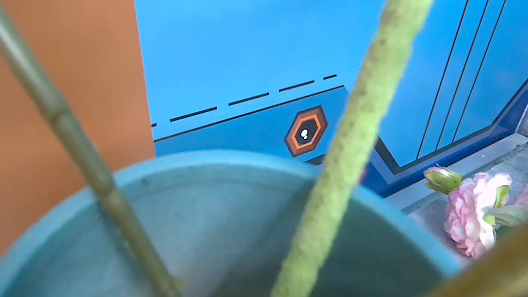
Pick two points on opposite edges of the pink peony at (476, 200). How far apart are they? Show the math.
Actual size ≈ 7.2 cm
Endpoints: (462, 252), (484, 172)
Size in the image = √((484 - 462)² + (252 - 172)²) = 83 px
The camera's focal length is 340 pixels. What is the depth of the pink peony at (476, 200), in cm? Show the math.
Depth = focal length · actual size / size in the image = 340 · 7.2 / 83 = 29.5 cm
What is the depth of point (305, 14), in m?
0.24
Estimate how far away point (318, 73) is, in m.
0.27
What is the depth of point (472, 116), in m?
0.44
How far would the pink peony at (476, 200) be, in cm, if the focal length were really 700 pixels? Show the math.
Depth = focal length · actual size / size in the image = 700 · 7.2 / 83 = 60.7 cm
